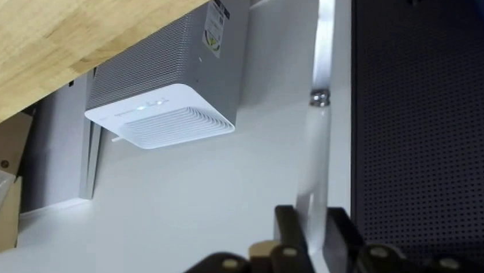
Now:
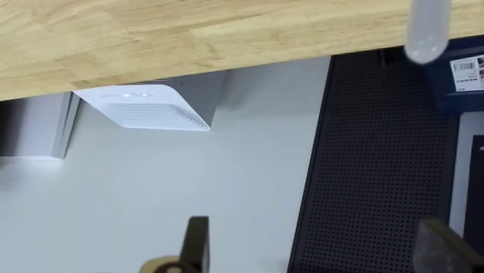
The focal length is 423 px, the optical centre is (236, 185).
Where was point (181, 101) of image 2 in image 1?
[199, 100]
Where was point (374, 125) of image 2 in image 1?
[417, 77]
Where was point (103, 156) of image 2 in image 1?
[130, 186]
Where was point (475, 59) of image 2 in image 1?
out of view
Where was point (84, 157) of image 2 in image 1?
[112, 192]
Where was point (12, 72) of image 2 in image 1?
[7, 70]
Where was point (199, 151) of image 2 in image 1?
[228, 156]
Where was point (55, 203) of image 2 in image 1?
[89, 244]
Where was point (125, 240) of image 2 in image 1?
[166, 266]
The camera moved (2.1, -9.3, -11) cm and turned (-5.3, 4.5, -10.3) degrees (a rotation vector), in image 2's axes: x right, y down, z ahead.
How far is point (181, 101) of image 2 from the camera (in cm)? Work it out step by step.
Same point in image 1: (199, 100)
Lens distortion: small
Without the rotation = (199, 100) rotated by (5.3, -4.5, 10.3) degrees = (184, 49)
Parallax in y = 49 − 101 = -52 px
Pixels from centre = 49 − 185 = -136 px
Depth = (focal length × move down − pixels from centre × move ahead) / parallax = (423 × (-9.3) − (-136) × (-11)) / (-52) = (-3933.9 − 1496) / (-52) = -5429.9 / (-52) = 104.4 cm
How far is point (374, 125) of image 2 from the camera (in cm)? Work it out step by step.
Same point in image 1: (417, 77)
Lens distortion: small
Without the rotation = (417, 77) rotated by (5.3, -4.5, 10.3) degrees = (402, 70)
Parallax in y = 70 − 125 = -55 px
Pixels from centre = 70 − 185 = -115 px
Depth = (focal length × move down − pixels from centre × move ahead) / parallax = (423 × (-9.3) − (-115) × (-11)) / (-55) = (-3933.9 − 1265) / (-55) = -5198.9 / (-55) = 94.5 cm
